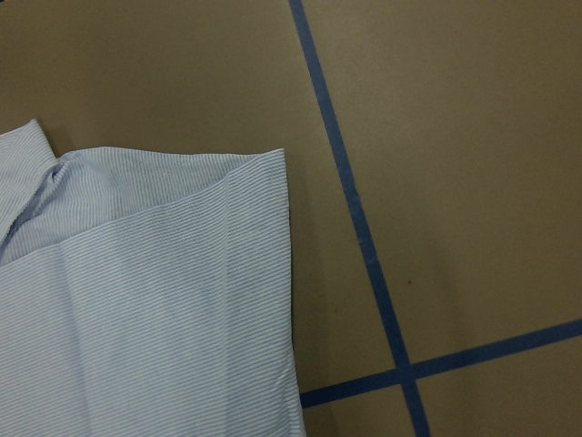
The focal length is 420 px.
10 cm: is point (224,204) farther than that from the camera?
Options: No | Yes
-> Yes
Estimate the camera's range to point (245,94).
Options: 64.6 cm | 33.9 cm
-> 33.9 cm
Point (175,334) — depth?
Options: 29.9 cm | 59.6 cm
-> 29.9 cm
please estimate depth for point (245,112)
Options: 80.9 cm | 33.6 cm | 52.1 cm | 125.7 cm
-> 33.6 cm
